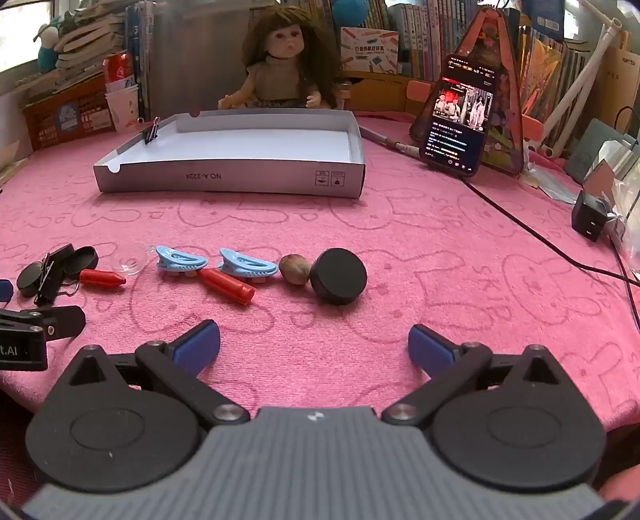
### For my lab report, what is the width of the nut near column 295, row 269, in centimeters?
2.0 cm.

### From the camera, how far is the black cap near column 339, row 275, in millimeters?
175 mm.

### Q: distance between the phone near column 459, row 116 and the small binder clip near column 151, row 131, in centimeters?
43.6 cm.

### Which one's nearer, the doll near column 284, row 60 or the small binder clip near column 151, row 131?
The small binder clip.

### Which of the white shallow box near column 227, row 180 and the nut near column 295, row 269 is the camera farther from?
The white shallow box.

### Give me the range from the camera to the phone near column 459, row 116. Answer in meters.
0.323 m.

